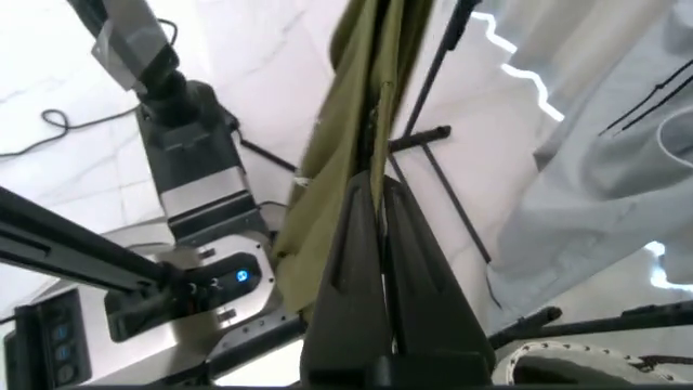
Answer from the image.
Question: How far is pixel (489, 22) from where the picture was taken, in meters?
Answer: ~1.64 meters

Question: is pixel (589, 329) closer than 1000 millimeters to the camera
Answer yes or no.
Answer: yes

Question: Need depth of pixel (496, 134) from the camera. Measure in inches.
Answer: ~54 inches

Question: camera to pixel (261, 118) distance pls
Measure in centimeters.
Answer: ~130 centimeters

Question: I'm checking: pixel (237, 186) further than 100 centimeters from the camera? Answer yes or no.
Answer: no

